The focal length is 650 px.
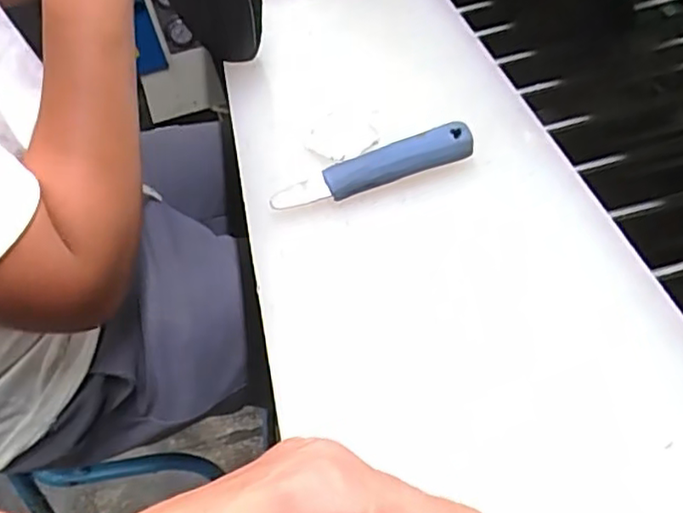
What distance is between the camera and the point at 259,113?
59.6cm

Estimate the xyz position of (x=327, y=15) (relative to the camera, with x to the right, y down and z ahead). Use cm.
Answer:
(-1.5, -26.4, 71.8)

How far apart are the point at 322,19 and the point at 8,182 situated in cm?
41.6

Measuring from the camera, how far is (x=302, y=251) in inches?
18.73

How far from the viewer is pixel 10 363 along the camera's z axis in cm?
54.0

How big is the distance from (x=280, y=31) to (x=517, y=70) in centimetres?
26.2

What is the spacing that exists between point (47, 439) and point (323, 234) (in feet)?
1.08

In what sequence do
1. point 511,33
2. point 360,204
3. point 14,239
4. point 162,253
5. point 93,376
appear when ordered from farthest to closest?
point 511,33, point 162,253, point 93,376, point 360,204, point 14,239

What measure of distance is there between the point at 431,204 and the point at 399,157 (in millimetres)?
43

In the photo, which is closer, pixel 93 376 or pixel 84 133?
pixel 84 133

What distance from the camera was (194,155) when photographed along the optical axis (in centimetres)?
89.8

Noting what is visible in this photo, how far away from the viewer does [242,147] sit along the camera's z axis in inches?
21.08

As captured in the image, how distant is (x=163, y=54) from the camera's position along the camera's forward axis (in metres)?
1.73

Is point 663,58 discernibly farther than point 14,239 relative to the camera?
Yes

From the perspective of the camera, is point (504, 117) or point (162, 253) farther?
point (162, 253)

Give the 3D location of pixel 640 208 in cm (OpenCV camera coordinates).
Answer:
(24.0, -3.8, 52.5)

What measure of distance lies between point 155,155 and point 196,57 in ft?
2.96

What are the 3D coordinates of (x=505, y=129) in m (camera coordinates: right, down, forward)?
(0.129, -0.100, 0.517)

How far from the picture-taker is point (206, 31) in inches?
27.76

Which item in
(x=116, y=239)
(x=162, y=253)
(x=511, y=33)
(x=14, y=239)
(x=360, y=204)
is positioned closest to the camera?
(x=14, y=239)

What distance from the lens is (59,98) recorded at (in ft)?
1.53

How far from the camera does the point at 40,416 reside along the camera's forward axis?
57.2 cm

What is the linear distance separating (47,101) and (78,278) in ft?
0.45
